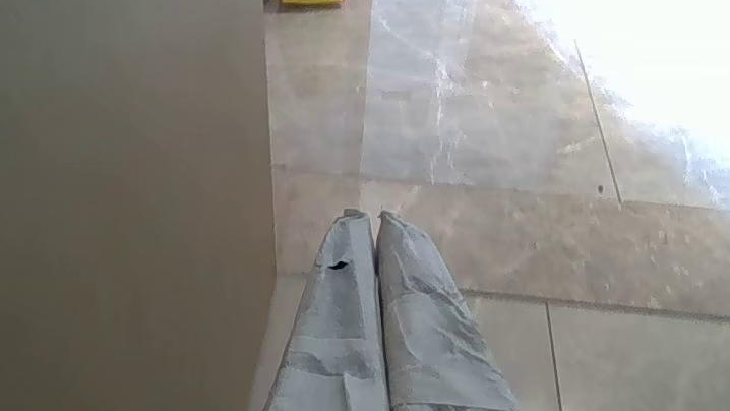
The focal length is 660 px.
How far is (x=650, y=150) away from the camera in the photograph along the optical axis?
132.5cm

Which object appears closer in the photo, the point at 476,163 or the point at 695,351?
the point at 695,351

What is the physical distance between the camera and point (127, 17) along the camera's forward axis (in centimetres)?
38.6

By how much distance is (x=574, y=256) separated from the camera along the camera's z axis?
3.584 feet

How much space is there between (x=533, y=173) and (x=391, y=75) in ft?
1.337

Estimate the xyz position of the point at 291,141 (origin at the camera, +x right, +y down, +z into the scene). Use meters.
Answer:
(-0.144, -0.120, 1.280)

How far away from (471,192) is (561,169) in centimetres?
19.2

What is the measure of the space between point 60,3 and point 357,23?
1388mm

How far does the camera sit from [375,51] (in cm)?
155.0

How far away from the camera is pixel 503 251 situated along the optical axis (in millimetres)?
1090

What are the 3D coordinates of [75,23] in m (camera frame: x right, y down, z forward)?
(-0.141, -0.088, 0.319)

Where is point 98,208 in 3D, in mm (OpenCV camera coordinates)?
(-148, 1, 355)

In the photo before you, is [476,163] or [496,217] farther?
[476,163]

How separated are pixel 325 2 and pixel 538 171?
0.752 metres

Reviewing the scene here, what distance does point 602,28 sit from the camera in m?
1.690

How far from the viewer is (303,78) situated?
1.453 m

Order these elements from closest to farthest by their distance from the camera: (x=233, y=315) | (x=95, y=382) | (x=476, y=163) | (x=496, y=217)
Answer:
(x=95, y=382)
(x=233, y=315)
(x=496, y=217)
(x=476, y=163)

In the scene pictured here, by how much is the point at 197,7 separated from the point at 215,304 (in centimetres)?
27.6

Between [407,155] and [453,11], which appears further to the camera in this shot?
[453,11]

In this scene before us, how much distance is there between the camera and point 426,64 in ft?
5.001

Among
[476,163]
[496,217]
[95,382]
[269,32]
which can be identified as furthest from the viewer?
[269,32]

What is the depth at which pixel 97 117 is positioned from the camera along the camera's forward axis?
35.0 centimetres

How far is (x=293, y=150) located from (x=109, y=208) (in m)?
0.894
